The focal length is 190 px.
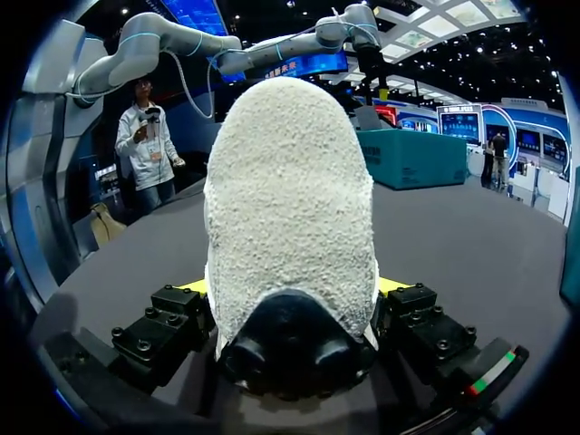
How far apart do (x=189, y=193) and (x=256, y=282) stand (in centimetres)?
59.0

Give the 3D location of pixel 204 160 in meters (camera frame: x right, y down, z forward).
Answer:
(-1.246, -0.662, 2.406)

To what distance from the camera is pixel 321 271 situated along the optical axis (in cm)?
6.1

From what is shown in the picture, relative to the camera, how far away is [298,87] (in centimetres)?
6.5

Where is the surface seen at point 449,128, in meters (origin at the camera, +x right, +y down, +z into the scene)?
(5.419, -2.817, 4.660)

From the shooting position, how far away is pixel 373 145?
46.3 centimetres

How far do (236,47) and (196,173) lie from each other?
226.1 cm

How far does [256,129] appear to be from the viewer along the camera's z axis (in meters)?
0.064

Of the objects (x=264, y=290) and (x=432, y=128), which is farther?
(x=432, y=128)

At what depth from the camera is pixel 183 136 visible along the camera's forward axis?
2.228 meters

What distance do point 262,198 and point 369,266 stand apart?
0.046 metres

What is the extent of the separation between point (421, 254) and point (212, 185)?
20.2cm

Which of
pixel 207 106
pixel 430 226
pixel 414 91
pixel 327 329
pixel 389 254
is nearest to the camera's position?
pixel 327 329

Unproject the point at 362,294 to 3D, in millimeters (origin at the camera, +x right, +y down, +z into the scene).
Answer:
(25, 32, 63)

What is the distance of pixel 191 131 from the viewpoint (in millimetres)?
2243

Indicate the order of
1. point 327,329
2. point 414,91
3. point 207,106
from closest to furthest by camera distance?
1. point 327,329
2. point 207,106
3. point 414,91

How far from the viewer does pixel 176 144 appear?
7.316ft

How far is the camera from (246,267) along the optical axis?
61 mm

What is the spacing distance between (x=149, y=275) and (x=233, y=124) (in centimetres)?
20.0

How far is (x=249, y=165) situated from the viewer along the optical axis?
0.064m

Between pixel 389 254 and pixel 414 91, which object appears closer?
pixel 389 254

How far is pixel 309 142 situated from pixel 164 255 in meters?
0.239

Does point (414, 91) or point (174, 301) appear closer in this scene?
point (174, 301)
